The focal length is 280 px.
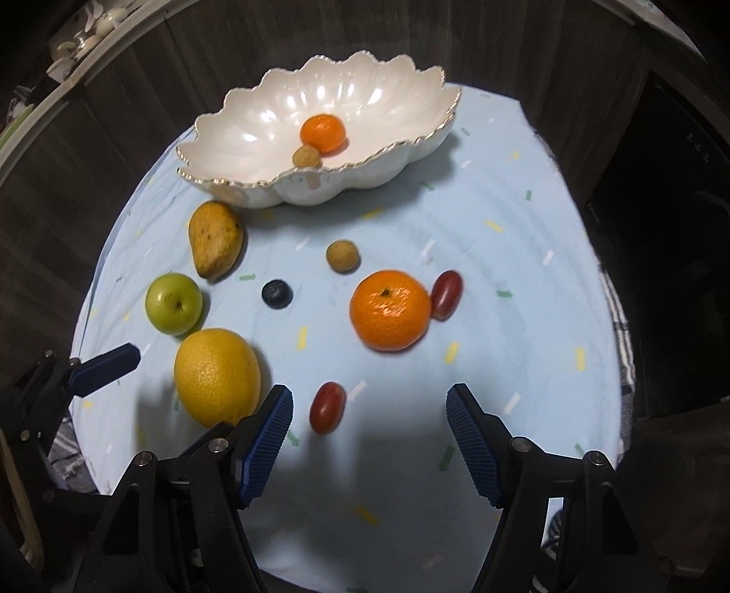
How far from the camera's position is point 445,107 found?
0.196m

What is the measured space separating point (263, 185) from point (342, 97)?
223 millimetres

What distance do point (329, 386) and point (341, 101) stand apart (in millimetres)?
331

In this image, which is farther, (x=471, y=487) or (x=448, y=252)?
(x=448, y=252)

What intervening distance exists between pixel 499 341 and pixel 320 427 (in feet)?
0.390

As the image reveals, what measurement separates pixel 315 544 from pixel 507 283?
0.210 meters

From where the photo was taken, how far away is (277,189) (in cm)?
16.4

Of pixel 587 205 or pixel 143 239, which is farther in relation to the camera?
pixel 587 205

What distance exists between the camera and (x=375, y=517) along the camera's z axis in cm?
13.0

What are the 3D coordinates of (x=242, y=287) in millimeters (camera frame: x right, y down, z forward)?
(-97, -21, 201)

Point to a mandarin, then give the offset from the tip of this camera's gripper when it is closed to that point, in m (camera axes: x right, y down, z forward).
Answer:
(390, 310), offset (0.010, -0.039, 0.017)

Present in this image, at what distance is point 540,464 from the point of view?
2.40 inches

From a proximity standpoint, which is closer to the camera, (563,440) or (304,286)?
(563,440)

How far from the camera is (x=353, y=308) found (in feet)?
0.517

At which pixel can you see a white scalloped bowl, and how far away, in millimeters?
(273, 191), 169 millimeters

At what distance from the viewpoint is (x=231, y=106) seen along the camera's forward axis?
245mm

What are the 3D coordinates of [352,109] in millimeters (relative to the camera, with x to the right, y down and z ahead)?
(-20, -250, 277)

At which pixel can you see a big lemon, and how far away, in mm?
(217, 376), 128 mm

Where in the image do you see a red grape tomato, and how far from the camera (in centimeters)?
(327, 408), 14.9 centimeters

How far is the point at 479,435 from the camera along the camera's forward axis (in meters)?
0.080

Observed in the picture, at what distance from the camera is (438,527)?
0.123 meters
